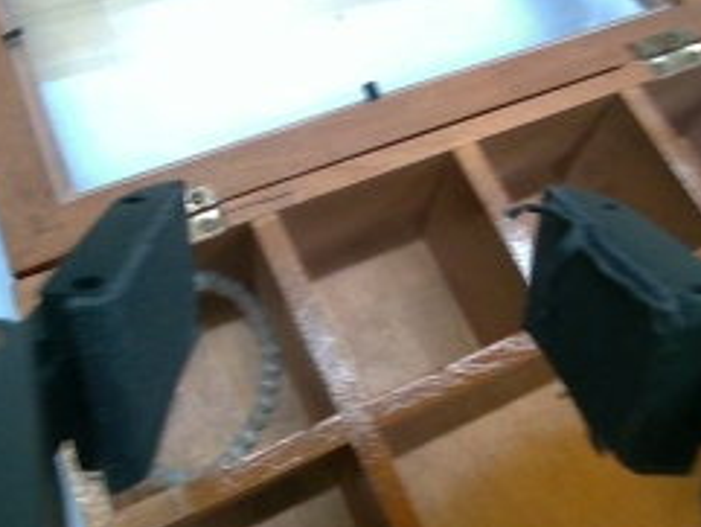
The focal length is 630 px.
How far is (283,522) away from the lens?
0.607 feet

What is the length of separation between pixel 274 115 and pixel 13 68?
90mm

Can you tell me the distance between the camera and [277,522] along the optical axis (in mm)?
185

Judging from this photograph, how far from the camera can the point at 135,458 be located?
0.08 metres

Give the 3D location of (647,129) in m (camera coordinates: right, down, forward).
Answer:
(0.092, -0.042, 0.203)

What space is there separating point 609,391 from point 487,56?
210 mm

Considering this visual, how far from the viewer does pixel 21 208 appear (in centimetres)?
16.6

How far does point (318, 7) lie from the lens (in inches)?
11.29

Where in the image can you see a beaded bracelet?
[248, 379]

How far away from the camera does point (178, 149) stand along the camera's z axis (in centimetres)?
22.8

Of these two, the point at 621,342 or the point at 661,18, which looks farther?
the point at 661,18

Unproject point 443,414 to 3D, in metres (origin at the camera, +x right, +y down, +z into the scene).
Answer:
(0.029, 0.048, 0.200)

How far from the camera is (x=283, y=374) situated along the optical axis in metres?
0.20

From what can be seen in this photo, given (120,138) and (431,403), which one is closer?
(431,403)

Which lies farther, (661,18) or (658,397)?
(661,18)

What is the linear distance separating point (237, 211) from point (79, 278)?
93 mm

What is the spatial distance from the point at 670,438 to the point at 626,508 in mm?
139

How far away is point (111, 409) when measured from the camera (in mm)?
80
